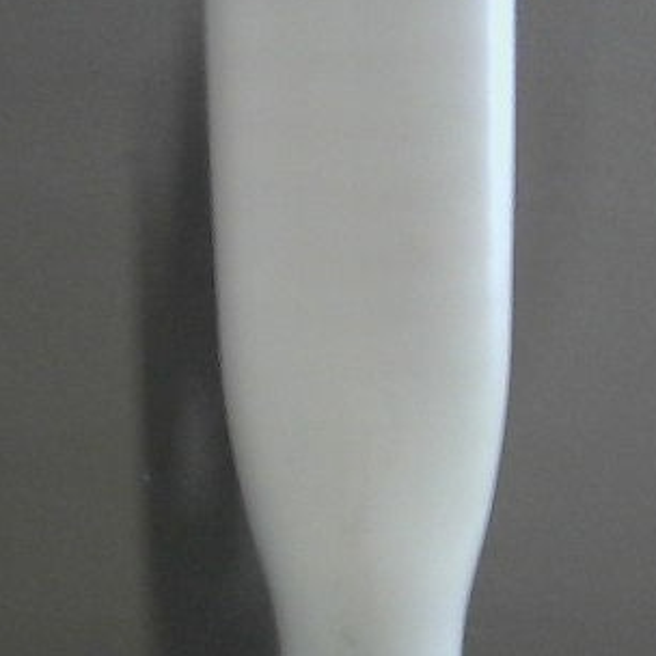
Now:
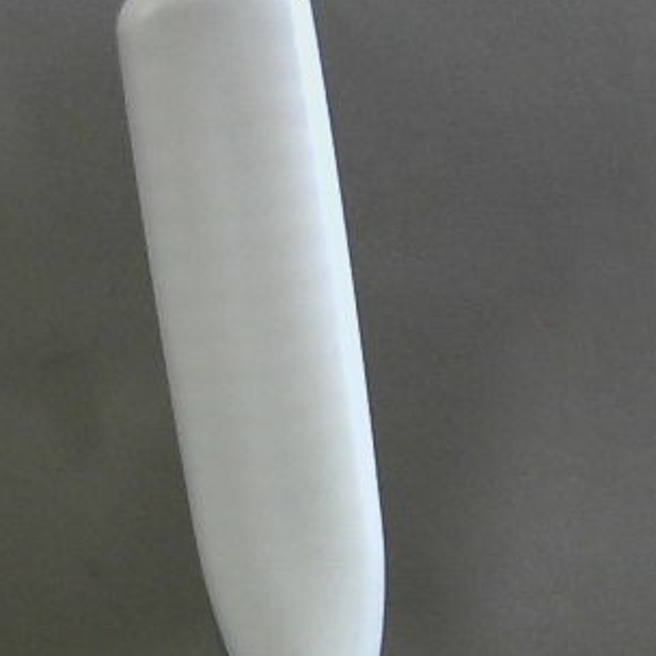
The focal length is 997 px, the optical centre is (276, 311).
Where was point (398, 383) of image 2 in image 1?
hidden
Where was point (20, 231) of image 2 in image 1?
out of view
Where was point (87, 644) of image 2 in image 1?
out of view
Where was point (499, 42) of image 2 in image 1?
out of view
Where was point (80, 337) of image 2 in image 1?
out of view
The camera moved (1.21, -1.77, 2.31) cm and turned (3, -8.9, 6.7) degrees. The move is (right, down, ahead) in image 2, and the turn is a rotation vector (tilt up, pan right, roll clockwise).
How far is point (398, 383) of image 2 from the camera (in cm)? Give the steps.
Match in image 1: hidden, so can't triangulate
Depth by eye ≈ 25.7 cm
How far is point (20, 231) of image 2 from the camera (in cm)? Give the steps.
Match in image 1: out of view, so can't triangulate
Depth by eye ≈ 25.9 cm
